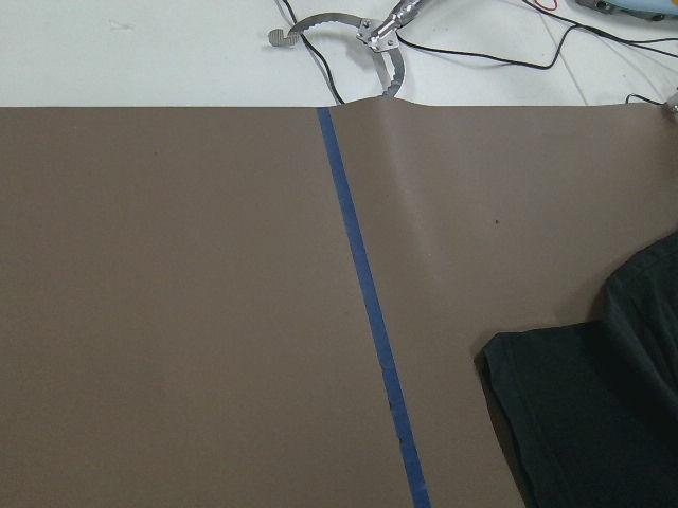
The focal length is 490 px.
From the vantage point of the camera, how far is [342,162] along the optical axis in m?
0.376

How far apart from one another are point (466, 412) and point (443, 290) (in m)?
0.084

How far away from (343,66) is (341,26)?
6.3 cm

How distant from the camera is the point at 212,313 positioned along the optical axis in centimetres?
30.4

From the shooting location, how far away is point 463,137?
41.8 cm

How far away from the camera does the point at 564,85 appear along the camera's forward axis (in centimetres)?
65.8

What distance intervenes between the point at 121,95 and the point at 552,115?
41.2cm

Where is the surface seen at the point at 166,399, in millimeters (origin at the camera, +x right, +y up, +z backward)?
(-97, -81, -278)

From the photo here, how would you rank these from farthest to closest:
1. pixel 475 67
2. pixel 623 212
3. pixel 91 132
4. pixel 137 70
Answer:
1. pixel 475 67
2. pixel 137 70
3. pixel 623 212
4. pixel 91 132

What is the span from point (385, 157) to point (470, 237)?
91mm

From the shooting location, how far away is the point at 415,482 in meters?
0.291

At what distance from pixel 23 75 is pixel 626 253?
566 mm

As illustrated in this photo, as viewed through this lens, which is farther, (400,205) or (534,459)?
(400,205)

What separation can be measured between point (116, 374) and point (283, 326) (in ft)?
0.325

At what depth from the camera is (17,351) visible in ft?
0.886

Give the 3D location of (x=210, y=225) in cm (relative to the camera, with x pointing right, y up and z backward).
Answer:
(-8.6, 2.1, -32.9)

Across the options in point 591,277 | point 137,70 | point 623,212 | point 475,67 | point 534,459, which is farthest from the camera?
point 475,67

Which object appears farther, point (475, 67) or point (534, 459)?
point (475, 67)

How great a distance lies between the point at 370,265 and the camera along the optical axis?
0.345 meters

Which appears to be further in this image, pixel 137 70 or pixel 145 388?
pixel 137 70

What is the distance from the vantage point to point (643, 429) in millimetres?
341

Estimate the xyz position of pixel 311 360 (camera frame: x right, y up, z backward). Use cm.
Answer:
(-1.7, -6.5, -30.7)

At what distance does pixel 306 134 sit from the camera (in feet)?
1.245
